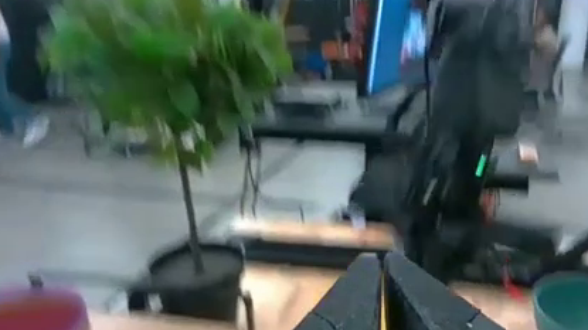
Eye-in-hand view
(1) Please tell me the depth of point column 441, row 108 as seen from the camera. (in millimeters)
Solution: about 330 mm
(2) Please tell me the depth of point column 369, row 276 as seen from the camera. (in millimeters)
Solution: about 87 mm
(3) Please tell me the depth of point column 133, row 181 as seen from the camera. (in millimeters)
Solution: about 3921 mm
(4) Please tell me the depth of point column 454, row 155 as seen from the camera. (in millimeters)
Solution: about 345 mm
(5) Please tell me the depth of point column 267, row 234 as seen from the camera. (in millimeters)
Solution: about 850 mm
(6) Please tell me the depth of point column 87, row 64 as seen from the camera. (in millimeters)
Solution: about 436 mm
